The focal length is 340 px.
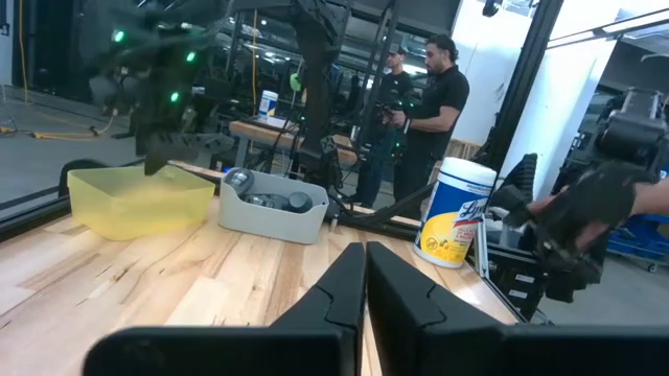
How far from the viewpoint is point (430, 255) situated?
2.308ft

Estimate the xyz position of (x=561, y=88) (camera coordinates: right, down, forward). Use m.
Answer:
(2.531, -1.159, 3.768)

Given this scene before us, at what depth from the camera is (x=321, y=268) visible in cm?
54.8

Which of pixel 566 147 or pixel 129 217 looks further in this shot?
pixel 566 147

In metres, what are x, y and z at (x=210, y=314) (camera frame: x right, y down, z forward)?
(-0.142, 0.140, 0.379)

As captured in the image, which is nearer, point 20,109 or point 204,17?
point 204,17

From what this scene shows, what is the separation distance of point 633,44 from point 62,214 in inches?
199.31

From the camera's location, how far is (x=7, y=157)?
113.01 inches

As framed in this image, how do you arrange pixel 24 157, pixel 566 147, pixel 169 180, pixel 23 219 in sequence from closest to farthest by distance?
pixel 23 219 < pixel 169 180 < pixel 24 157 < pixel 566 147

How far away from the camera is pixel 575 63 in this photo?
144.89 inches

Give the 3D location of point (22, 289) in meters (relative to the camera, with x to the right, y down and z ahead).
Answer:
(-0.324, 0.102, 0.345)

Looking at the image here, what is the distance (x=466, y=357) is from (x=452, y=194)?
2.177 feet

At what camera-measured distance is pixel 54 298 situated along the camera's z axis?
0.345 metres

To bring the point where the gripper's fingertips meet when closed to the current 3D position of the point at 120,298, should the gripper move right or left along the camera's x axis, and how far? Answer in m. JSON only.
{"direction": "left", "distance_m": 0.248}

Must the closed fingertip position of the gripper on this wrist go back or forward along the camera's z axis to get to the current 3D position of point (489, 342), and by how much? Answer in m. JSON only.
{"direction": "back", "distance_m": 0.073}

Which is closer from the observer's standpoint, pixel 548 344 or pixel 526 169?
pixel 548 344

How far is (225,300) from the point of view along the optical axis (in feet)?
1.344

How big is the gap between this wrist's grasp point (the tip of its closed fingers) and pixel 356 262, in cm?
2.3

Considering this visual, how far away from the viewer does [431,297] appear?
6.8 centimetres

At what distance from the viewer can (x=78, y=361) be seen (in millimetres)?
284

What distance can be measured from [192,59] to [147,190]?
29.7 cm

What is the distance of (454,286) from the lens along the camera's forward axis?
61.0 cm

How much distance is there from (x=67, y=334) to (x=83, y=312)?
0.031 m

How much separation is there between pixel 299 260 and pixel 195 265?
0.161 m

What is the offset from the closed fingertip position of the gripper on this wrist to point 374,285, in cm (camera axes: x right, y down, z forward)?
(0.0, 0.5, -2.3)

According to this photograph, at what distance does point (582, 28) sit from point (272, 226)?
14.238ft

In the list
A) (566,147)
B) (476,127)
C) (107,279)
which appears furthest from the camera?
(476,127)
